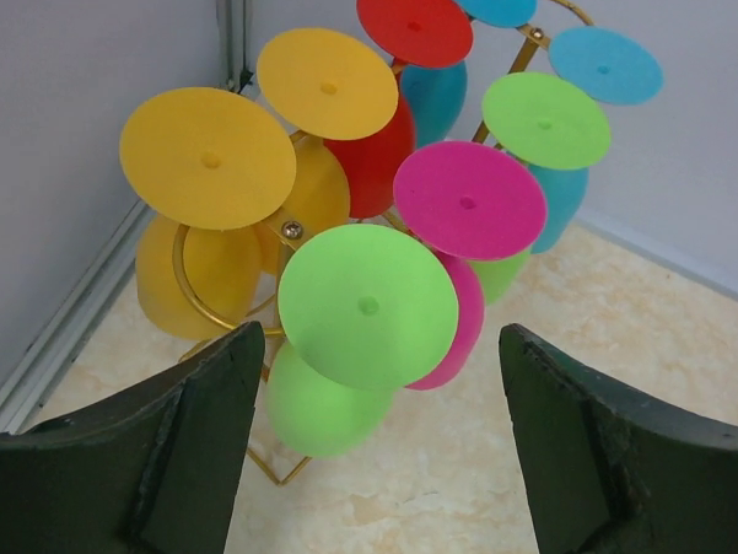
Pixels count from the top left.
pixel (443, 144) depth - 25 cm
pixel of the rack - (290, 231)
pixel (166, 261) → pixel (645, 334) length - 62 cm
